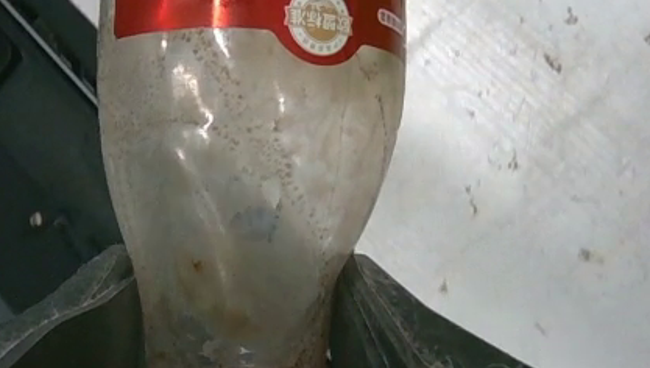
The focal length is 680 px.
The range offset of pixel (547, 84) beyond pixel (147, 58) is 24.1 centimeters.
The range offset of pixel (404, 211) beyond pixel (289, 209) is 25.4 centimeters.
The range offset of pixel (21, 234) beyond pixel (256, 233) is 30.7 centimeters.
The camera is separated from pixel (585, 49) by 34.7 centimeters.
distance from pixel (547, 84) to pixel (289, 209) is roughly 27.2 centimeters
